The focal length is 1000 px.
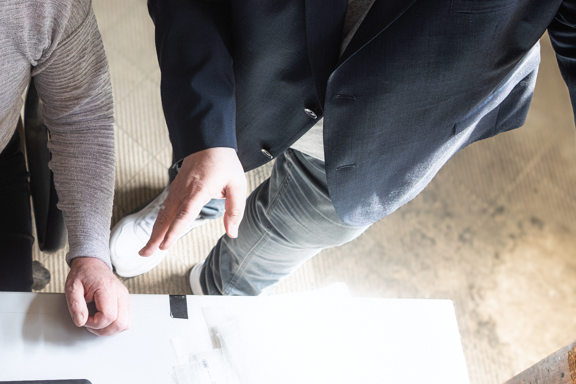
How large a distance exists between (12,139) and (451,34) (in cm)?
83

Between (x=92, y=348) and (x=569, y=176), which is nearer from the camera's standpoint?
(x=92, y=348)

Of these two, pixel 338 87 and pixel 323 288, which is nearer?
pixel 338 87

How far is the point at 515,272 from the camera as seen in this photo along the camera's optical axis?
106 inches

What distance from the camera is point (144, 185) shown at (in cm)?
249

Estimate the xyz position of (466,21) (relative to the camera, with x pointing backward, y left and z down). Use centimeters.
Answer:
(-141, -24, -23)

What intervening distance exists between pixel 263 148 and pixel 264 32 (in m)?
0.30

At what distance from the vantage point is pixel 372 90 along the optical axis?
4.93 feet

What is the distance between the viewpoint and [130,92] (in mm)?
2645

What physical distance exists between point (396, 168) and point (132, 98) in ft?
3.75

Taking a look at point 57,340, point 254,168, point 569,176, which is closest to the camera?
point 57,340

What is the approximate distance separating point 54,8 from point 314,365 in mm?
668

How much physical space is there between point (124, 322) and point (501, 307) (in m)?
1.40

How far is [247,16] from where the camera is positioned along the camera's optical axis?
145 centimetres

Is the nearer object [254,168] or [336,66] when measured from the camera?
[336,66]

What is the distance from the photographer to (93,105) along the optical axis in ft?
5.22

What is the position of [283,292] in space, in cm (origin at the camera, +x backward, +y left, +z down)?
(-241, 1, 23)

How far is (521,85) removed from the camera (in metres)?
1.69

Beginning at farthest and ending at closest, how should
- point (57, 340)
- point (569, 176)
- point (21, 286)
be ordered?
point (569, 176) → point (21, 286) → point (57, 340)

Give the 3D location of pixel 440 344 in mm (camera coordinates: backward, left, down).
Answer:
(-1663, -236, 237)

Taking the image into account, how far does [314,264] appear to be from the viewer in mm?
2545

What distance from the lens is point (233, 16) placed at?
148cm

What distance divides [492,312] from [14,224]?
1.34 m
